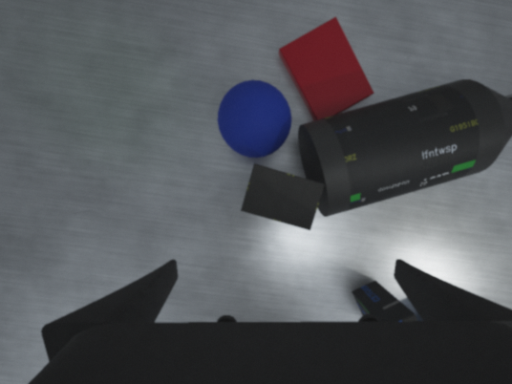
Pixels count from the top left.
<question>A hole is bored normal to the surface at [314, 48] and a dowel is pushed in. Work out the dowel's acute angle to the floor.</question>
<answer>90 deg</answer>
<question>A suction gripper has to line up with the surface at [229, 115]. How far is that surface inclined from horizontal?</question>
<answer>38 deg</answer>
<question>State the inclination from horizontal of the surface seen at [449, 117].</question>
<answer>15 deg</answer>
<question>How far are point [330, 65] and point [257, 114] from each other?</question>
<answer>88mm</answer>
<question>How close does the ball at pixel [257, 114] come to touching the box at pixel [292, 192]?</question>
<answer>8mm</answer>
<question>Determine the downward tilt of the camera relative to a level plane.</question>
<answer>88 deg</answer>
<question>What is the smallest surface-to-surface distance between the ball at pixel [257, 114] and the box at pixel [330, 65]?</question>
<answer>22mm</answer>
